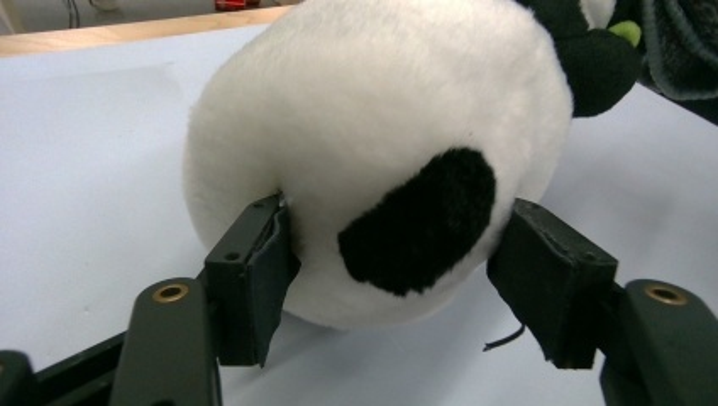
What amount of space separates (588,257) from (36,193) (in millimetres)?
219

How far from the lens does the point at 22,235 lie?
0.156m

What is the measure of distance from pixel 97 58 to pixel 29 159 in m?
0.099

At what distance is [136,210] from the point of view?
17.6 cm

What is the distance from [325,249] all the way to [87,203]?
136mm

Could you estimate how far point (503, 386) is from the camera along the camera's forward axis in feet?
0.529

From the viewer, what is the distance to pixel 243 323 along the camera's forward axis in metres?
0.071

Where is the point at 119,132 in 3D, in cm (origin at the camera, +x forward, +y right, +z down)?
(20.6, -13.5, -4.0)

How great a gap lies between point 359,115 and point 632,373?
78mm

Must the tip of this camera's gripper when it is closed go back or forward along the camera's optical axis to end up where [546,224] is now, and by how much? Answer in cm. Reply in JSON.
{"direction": "back", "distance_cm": 3.2}

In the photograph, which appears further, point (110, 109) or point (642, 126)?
point (642, 126)

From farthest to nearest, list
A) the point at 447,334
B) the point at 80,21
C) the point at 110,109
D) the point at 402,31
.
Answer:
the point at 80,21 > the point at 110,109 > the point at 447,334 > the point at 402,31

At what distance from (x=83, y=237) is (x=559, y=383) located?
225 mm

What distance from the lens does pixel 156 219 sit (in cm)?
17.6

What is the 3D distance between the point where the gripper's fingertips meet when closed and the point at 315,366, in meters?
0.074

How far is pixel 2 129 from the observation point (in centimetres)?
18.9

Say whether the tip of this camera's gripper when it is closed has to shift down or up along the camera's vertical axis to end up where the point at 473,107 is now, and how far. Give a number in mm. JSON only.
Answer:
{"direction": "up", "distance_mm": 34}

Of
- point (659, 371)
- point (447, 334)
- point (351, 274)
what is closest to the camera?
point (659, 371)

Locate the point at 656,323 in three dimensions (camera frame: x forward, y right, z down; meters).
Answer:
(0.056, 0.046, 0.019)

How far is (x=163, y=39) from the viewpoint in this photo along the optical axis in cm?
27.7

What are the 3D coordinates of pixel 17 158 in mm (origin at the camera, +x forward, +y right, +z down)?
(180, -169, -22)

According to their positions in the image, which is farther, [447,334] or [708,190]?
[708,190]

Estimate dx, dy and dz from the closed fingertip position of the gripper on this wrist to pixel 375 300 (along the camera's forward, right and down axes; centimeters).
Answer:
(0.5, -0.4, 2.4)

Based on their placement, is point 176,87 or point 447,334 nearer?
point 447,334

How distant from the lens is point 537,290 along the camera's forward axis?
7.6 cm

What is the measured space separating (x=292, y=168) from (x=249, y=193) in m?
0.014

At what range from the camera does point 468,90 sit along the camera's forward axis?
101 millimetres
